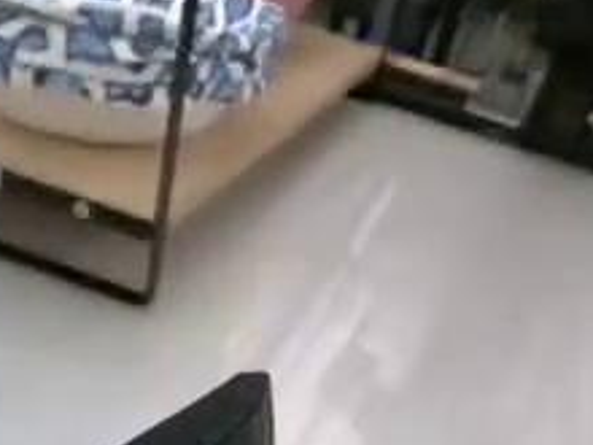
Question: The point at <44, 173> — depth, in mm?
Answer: 417 millimeters

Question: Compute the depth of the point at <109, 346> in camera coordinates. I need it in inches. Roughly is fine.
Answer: 15 inches

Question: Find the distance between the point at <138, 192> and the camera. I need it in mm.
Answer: 419 millimeters

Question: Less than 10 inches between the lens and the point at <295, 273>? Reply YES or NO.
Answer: NO

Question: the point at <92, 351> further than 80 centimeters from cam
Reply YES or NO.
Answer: NO

